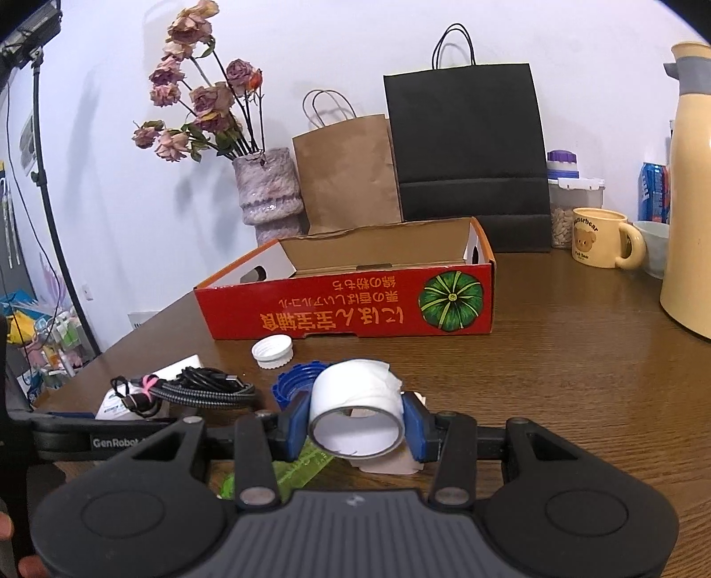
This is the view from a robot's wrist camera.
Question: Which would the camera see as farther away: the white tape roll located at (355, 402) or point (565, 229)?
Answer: point (565, 229)

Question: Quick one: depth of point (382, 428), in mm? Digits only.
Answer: 135

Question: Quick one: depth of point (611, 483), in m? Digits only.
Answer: 0.049

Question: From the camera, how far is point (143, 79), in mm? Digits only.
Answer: 645

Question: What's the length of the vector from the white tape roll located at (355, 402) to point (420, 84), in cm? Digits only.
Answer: 52.4

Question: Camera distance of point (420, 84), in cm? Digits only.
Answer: 42.7

